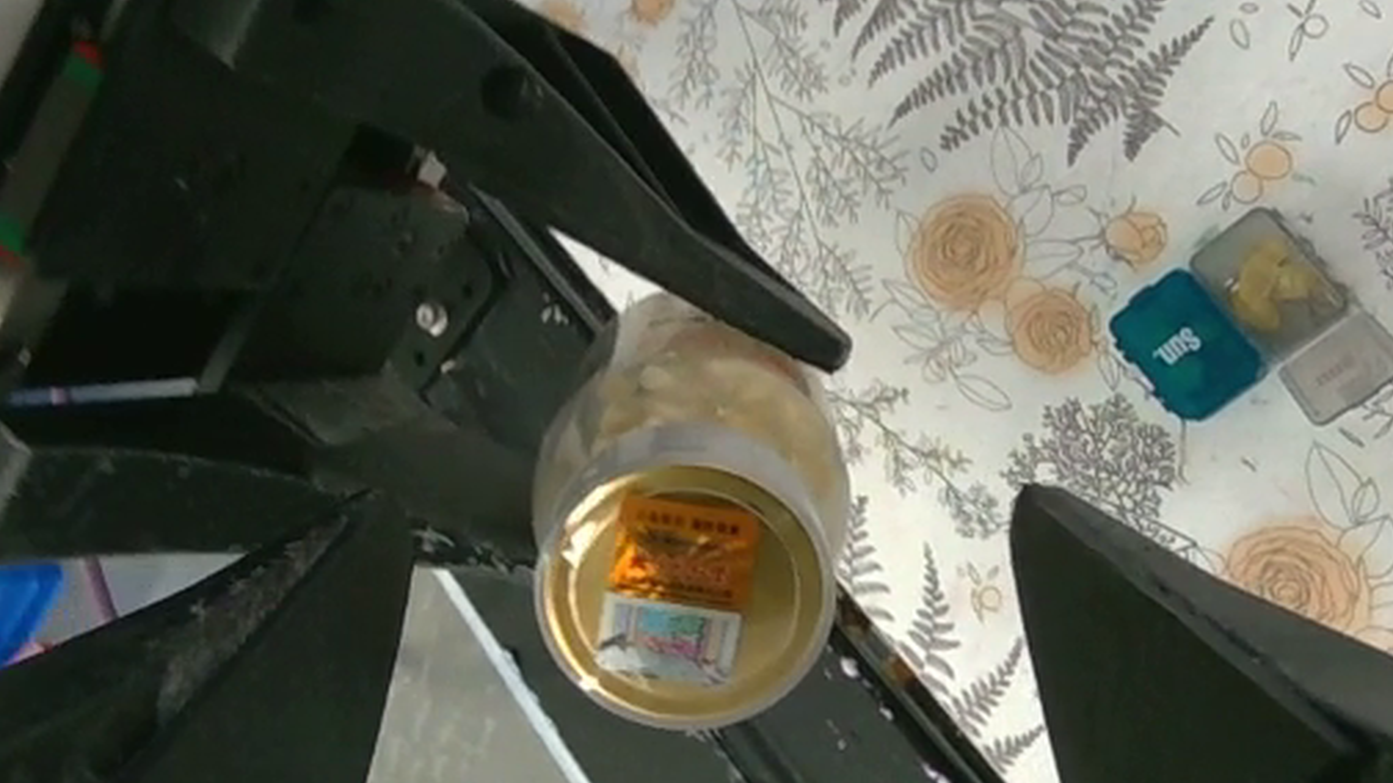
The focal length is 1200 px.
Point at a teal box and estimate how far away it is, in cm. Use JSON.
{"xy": [1179, 337], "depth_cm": 34.6}
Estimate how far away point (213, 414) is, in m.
0.190
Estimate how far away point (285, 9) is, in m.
0.143
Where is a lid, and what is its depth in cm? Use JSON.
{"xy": [682, 580], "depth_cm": 15.6}
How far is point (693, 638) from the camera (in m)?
0.158
